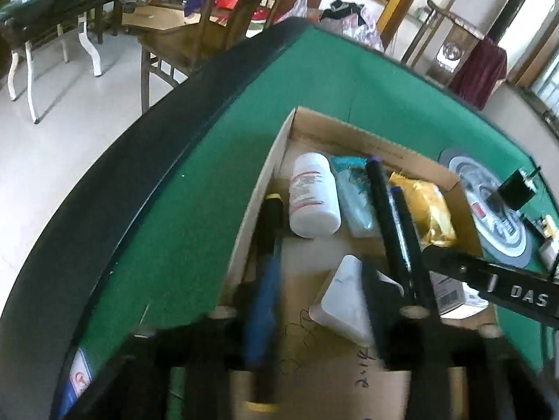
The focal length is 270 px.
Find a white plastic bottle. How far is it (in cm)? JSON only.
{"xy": [315, 211], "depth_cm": 16.1}
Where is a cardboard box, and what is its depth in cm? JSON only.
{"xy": [336, 391], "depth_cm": 12.2}
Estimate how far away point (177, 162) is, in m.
0.19
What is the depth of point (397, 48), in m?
1.81
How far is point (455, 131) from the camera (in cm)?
45.3
